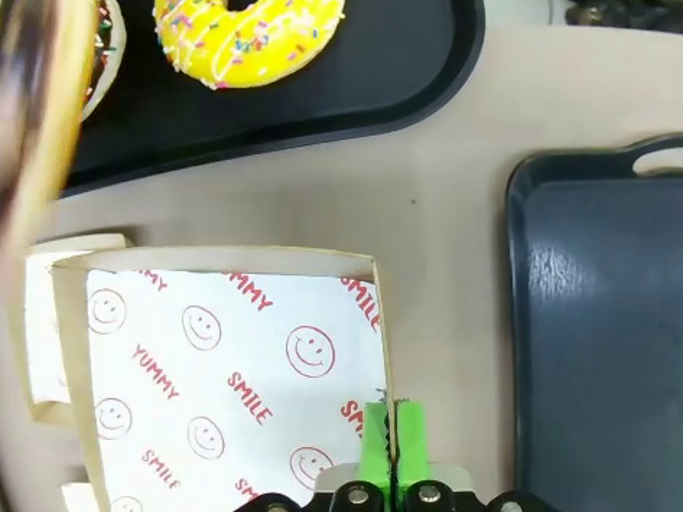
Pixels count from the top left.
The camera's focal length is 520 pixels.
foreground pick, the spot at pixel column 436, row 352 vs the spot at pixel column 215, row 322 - the spot at pixel column 215, row 322
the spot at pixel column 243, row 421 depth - 6.6 inches
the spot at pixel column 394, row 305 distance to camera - 14.6 inches
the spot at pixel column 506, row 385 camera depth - 14.5 inches
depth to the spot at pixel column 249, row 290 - 6.3 inches
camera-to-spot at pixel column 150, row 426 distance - 7.0 inches
